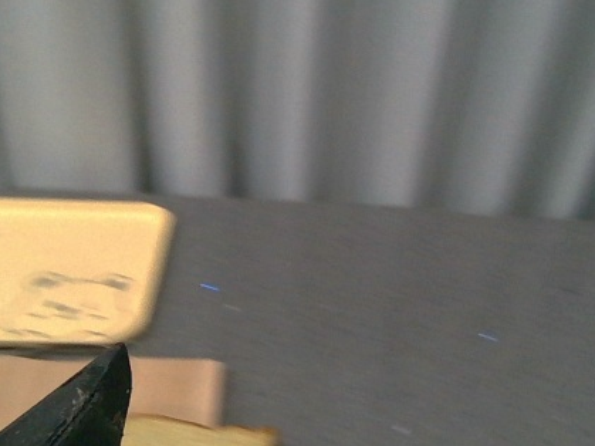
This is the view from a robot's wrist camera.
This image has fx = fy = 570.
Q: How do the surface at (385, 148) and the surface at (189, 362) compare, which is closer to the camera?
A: Should be the surface at (189, 362).
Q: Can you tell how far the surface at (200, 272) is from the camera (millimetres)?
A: I'd estimate 576 mm.
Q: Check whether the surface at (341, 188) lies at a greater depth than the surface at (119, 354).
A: yep
